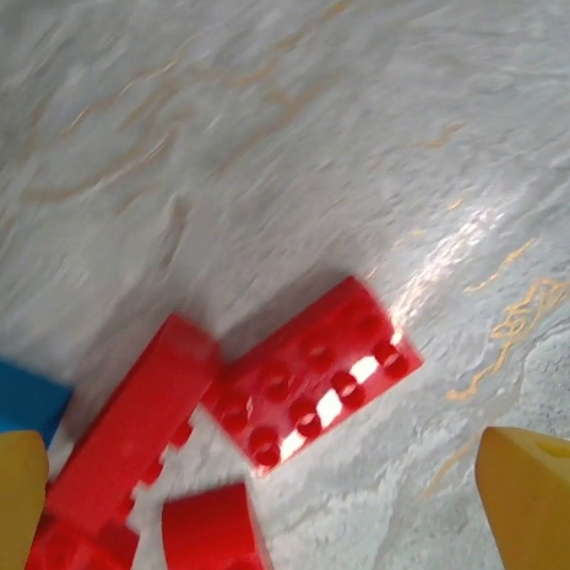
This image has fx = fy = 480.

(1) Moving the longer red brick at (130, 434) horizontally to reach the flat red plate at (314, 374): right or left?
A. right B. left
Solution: A
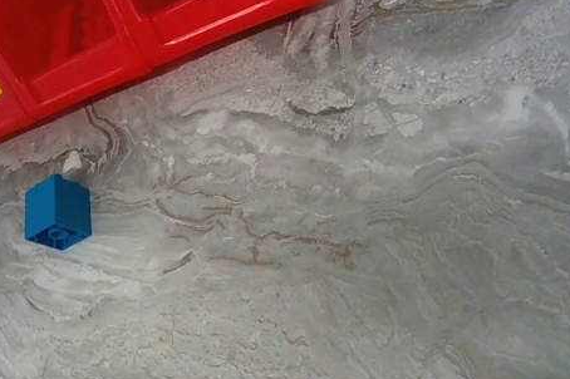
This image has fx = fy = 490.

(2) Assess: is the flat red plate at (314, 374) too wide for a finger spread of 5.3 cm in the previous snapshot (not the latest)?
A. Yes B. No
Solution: B
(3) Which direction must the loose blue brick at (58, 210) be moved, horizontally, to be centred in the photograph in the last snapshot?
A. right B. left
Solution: A
